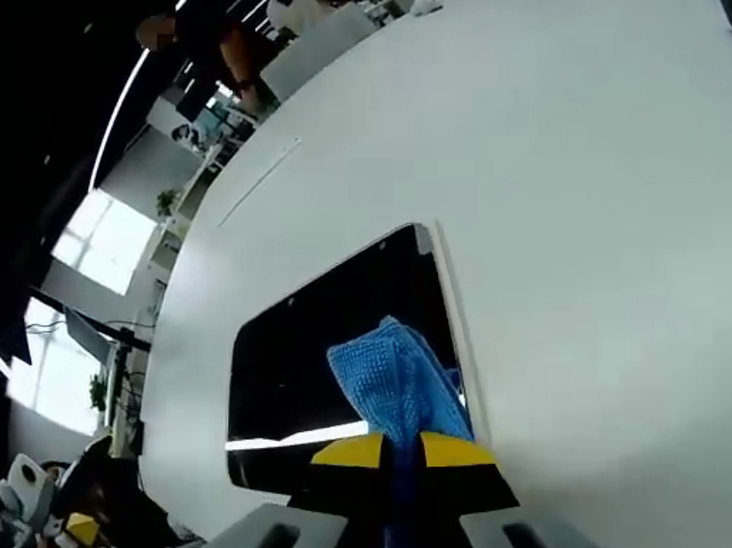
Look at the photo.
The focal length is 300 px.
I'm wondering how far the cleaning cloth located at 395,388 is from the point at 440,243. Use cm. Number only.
9.1

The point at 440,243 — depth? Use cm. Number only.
16.8

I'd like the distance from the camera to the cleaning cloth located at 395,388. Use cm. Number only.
11.0

